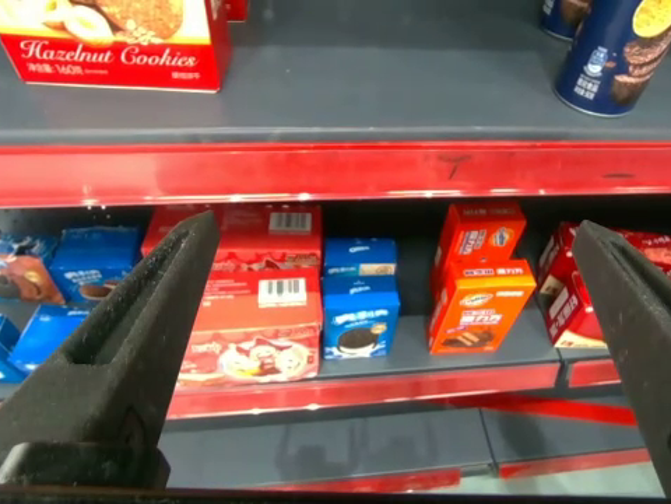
<question>Checking: how far is the point at x=150, y=123 from my camera right now? In centimetres, please. Just the number.</question>
<answer>31.8</answer>
<question>Checking: how far is the point at x=85, y=395 from my camera right now? In centimetres, please. Just the number.</question>
<answer>7.6</answer>
<question>Checking: how far is the point at x=11, y=221 from my camera right now? In centimetres, please. Just the number.</question>
<answer>70.5</answer>
